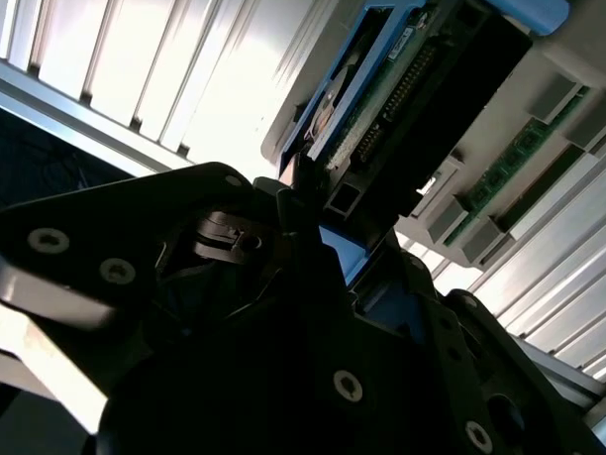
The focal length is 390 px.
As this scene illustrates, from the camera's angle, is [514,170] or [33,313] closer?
[33,313]

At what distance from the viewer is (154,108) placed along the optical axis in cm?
29.0

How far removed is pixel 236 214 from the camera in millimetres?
108

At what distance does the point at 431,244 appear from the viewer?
326 millimetres

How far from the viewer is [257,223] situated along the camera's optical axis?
0.109 meters

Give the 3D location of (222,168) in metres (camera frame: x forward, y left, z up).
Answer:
(0.115, 0.024, 0.018)

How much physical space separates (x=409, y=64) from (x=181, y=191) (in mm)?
72

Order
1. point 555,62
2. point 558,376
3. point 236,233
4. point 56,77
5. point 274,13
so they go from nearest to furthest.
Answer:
point 236,233 < point 555,62 < point 274,13 < point 56,77 < point 558,376

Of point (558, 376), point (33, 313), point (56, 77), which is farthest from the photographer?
point (558, 376)

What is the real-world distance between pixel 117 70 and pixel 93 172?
1.074 m

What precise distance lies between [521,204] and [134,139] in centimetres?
30.5

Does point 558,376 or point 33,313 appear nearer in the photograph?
point 33,313

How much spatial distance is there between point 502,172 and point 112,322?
28.2cm

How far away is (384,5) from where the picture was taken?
15.6cm

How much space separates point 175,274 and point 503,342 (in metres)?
0.090

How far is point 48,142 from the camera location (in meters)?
1.168

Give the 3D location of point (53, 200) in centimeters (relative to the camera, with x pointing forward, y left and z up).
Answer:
(7.7, 5.0, 0.5)

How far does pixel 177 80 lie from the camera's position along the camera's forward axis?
0.917ft

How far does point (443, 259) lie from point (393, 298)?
0.249m

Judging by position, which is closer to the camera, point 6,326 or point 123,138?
point 6,326

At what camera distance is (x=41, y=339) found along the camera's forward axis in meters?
0.065

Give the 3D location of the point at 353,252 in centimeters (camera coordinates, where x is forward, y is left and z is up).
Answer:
(12.7, -1.6, -0.8)

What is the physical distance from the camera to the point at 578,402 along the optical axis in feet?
1.391
